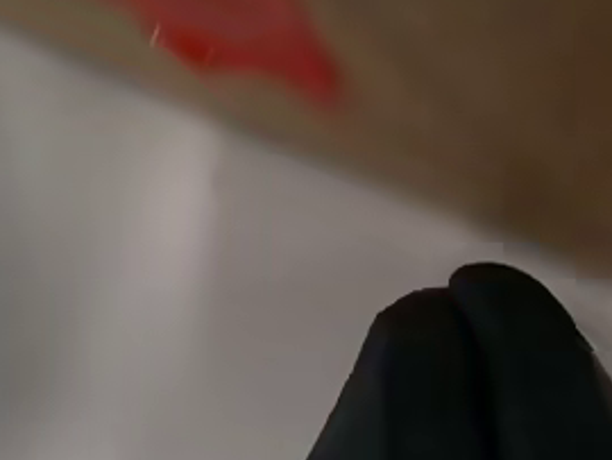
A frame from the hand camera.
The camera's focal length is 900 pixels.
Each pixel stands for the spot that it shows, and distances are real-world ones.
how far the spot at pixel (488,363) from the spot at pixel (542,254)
approximately 1.2 inches

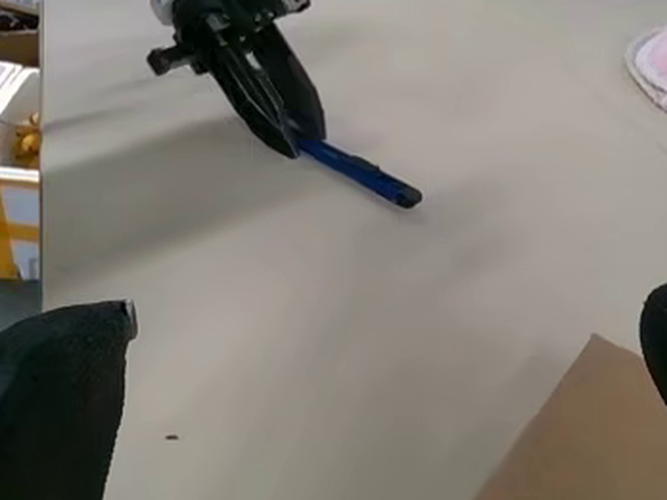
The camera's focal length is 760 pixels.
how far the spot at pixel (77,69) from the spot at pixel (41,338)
approximately 17.0 inches

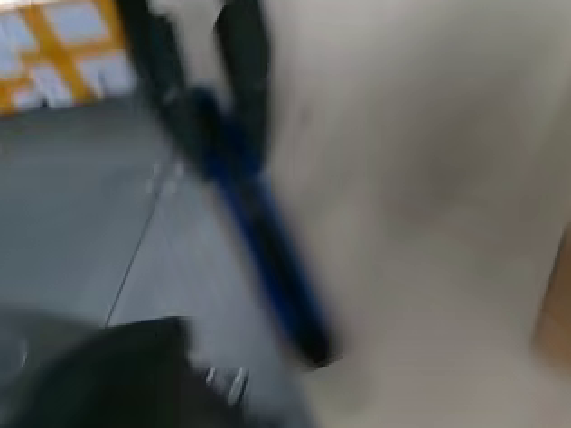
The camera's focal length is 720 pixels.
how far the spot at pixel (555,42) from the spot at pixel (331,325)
approximately 5.2 inches

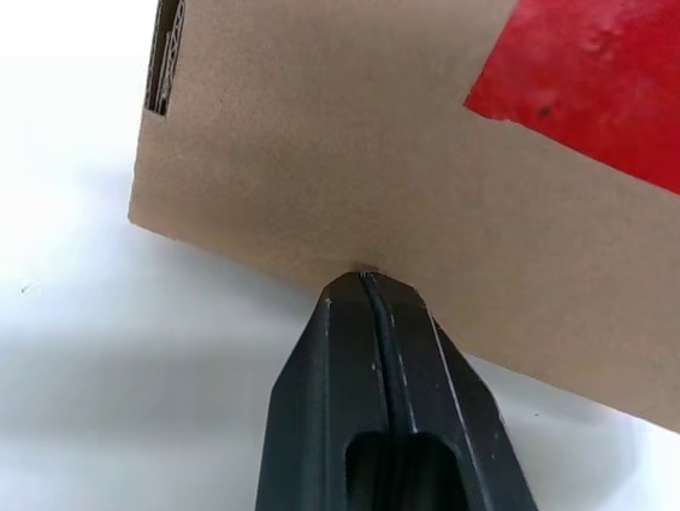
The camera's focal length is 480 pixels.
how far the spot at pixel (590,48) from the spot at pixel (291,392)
approximately 2.5 inches

